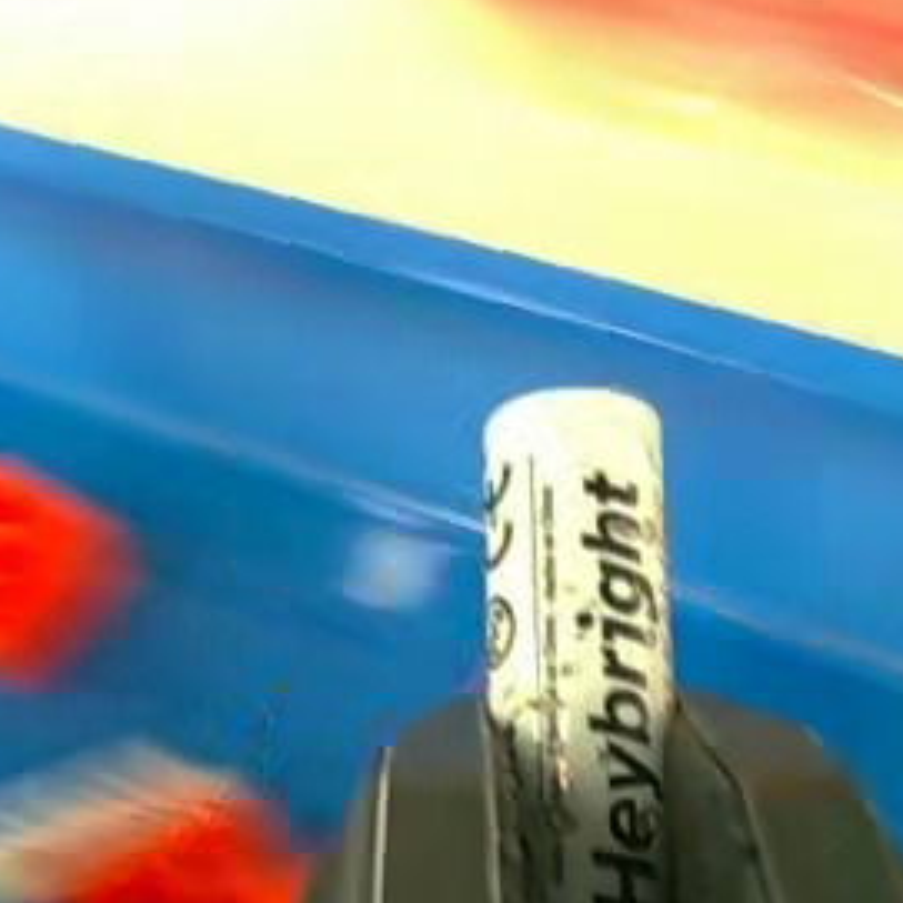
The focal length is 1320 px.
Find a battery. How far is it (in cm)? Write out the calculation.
Position in the image: (578, 558)
Endpoints: (494, 724), (668, 724)
Apparent span = 668 - 494 = 174 px
Actual span: about 1.2 cm
Distance from the camera = focal length * actual span / apparent span = 1320 * 1.2 / 174 = 9.1 cm
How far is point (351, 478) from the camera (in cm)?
22.9
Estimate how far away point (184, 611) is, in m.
0.221
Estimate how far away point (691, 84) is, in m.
0.295
